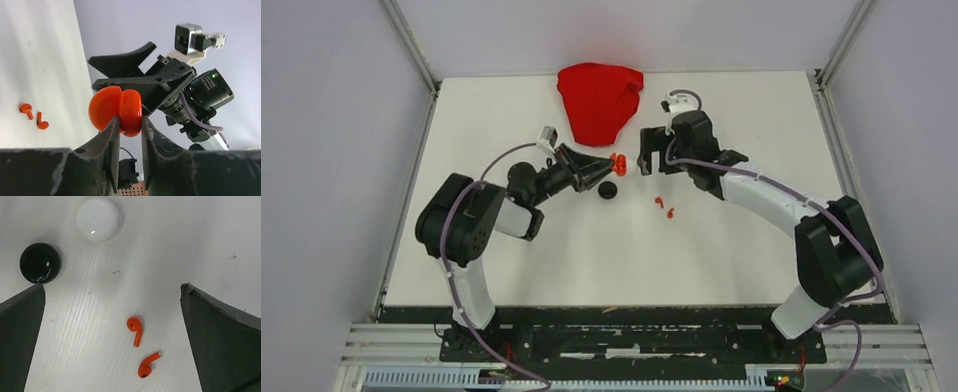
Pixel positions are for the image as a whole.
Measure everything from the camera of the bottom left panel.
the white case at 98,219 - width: 5.1 centimetres.
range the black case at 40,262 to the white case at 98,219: 8.2 centimetres.
